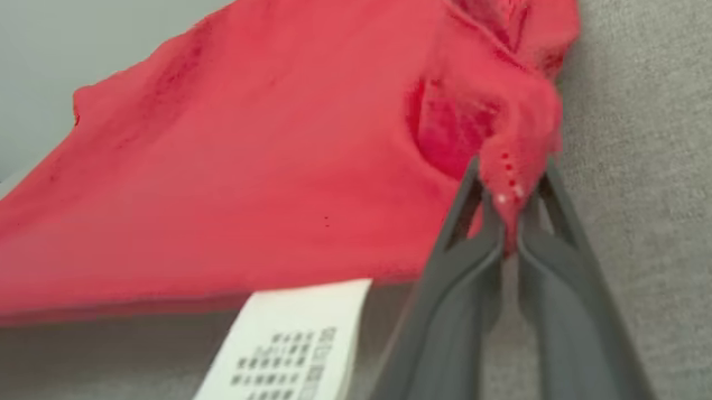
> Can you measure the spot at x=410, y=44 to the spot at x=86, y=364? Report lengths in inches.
about 8 in
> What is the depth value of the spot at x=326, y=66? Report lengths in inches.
about 11 in
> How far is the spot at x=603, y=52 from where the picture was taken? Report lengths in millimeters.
about 177 mm
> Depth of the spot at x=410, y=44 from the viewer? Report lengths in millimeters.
about 242 mm
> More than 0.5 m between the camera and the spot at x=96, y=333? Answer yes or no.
no
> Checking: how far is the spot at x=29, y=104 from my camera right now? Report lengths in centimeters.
about 107 cm
